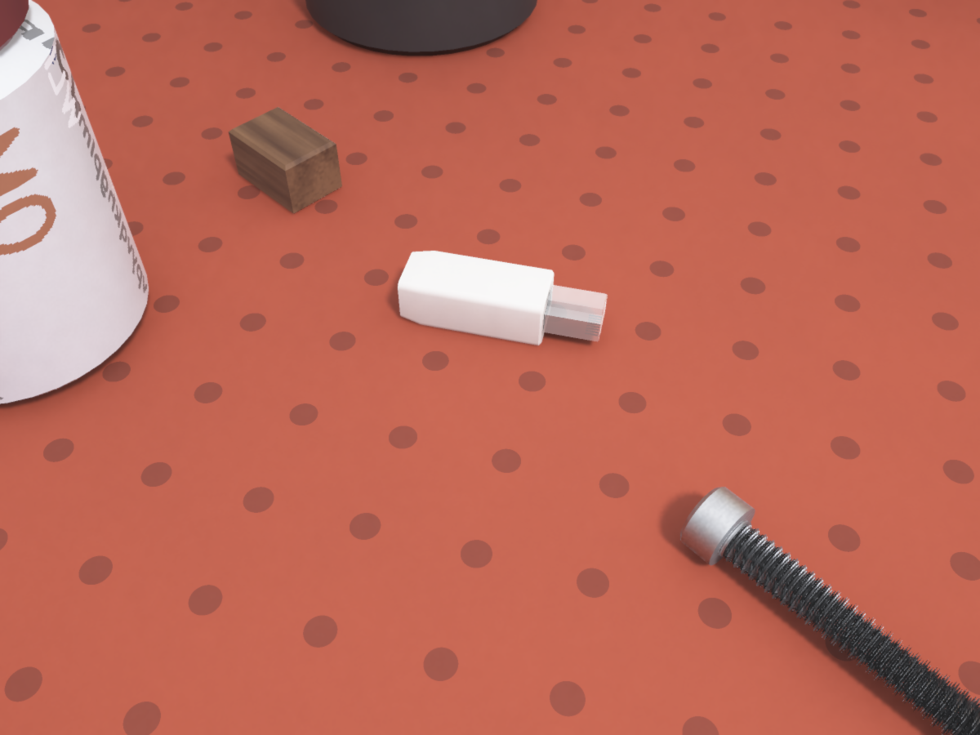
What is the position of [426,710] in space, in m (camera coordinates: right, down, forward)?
(-0.012, 0.067, 0.176)

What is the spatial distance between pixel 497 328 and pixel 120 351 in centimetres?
10.0

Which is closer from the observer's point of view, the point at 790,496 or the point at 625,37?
the point at 790,496

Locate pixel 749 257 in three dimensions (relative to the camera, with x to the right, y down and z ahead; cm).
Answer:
(7.7, -3.2, 26.5)

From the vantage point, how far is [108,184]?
21.9cm

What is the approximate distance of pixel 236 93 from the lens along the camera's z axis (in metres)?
0.322

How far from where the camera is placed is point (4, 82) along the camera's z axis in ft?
0.580

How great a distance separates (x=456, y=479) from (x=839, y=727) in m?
0.095

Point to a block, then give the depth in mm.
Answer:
(286, 159), 266 mm

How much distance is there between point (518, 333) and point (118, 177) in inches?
5.77

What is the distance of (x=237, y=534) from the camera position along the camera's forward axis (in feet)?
0.662

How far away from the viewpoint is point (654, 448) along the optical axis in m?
0.219

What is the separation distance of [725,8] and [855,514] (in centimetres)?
24.2

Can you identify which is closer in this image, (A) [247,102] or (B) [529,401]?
(B) [529,401]

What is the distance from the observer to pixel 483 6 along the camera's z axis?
0.329 meters

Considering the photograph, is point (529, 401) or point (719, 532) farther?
point (529, 401)

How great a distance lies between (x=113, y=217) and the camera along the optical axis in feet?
0.721

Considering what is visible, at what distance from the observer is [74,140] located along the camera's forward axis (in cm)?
19.9
